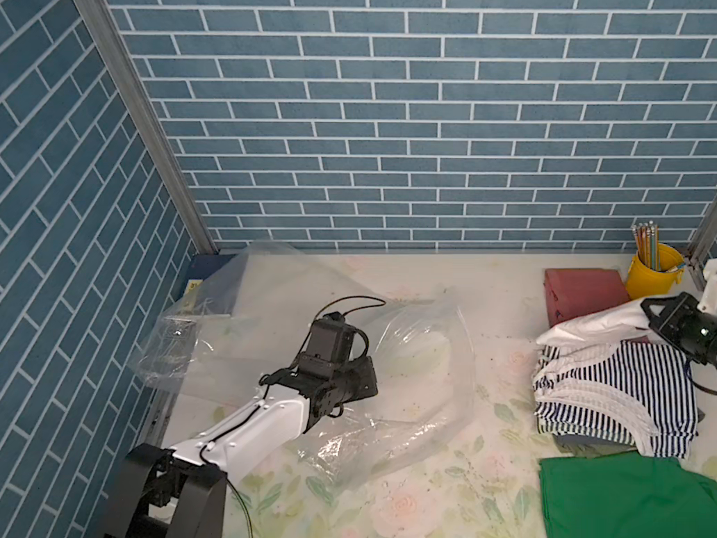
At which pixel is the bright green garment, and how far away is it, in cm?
(606, 509), 84.9 cm
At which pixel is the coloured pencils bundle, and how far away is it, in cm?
(646, 233), 104.3 cm
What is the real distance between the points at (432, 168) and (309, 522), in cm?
71.8
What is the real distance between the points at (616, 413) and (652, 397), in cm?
7.5
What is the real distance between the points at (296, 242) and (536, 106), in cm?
62.6
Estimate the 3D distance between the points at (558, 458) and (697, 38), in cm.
77.2
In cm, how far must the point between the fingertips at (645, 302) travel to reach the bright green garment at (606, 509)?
35.1
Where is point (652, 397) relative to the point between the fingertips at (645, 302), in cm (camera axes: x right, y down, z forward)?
6.1, 16.8, 11.5
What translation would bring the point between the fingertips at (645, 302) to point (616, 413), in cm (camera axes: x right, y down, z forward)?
-0.8, 19.5, 10.0
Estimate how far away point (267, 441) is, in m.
0.559
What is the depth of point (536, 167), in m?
1.088
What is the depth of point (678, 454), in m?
0.854
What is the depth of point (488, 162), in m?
1.067
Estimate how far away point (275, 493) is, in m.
0.868
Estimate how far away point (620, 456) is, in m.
0.886
